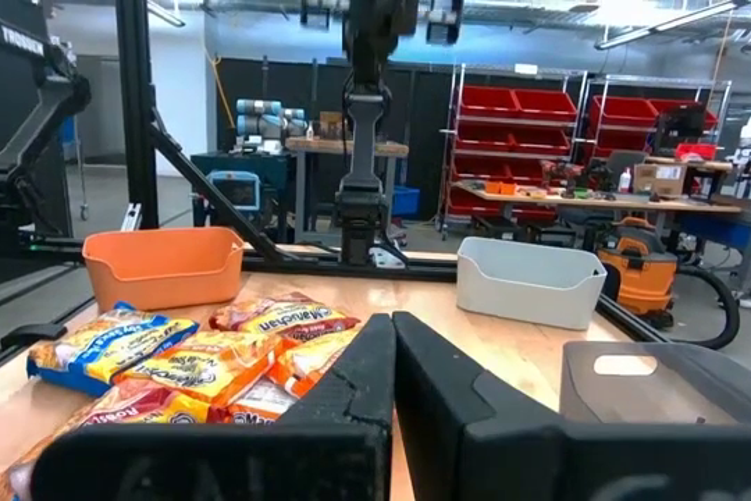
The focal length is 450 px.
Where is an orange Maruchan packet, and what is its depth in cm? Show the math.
Pixel: (291, 315)
Edges: (229, 304), (347, 329)
Span in the image = √((347 − 229)² + (329 − 304)²) = 121 px
True span ≈ 15.0 cm
Depth = focal length × true span / span in the image = 450 × 15.0 / 121 = 55.8 cm
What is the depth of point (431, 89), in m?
4.64
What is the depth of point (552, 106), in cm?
430.4
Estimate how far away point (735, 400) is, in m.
0.35
